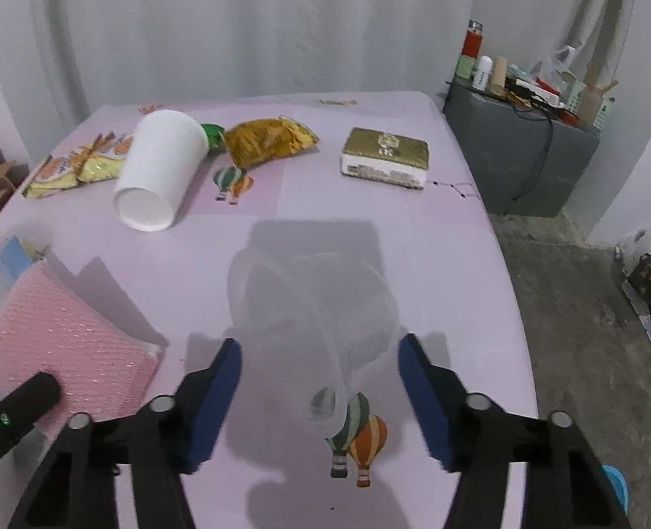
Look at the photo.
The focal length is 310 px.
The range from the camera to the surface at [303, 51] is 692 mm.
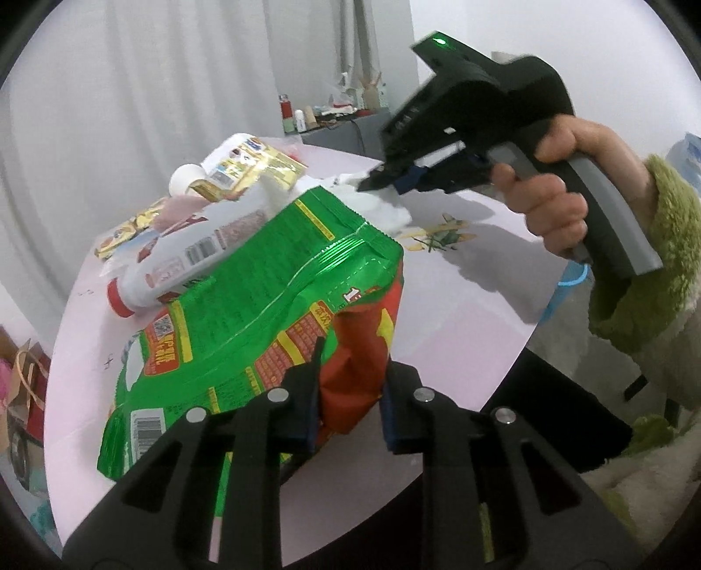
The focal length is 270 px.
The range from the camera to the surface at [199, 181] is 254 mm.
